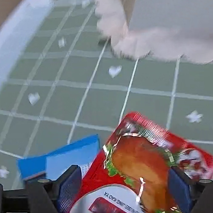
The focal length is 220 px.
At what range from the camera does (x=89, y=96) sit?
0.26 meters

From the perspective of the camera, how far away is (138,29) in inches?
10.63

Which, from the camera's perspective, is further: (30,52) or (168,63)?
(30,52)

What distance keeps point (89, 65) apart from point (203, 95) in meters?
0.14

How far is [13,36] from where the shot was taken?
384 mm

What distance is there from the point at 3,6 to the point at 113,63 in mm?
683

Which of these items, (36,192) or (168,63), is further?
(168,63)

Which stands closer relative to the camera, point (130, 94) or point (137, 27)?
point (130, 94)

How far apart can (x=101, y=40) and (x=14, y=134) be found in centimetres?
16.6

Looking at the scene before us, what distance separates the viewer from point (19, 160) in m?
0.24

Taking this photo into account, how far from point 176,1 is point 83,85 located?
14.6 centimetres

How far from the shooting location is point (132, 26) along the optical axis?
272 millimetres

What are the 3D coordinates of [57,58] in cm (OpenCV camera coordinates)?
(-6.9, -6.7, 31.0)

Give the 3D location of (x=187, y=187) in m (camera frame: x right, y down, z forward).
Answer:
(0.036, 0.036, 0.094)

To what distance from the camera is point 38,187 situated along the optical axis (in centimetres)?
8.8

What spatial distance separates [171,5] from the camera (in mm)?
235

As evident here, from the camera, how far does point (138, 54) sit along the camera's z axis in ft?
0.88

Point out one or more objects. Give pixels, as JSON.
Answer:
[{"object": "red packet", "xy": [136, 179]}]
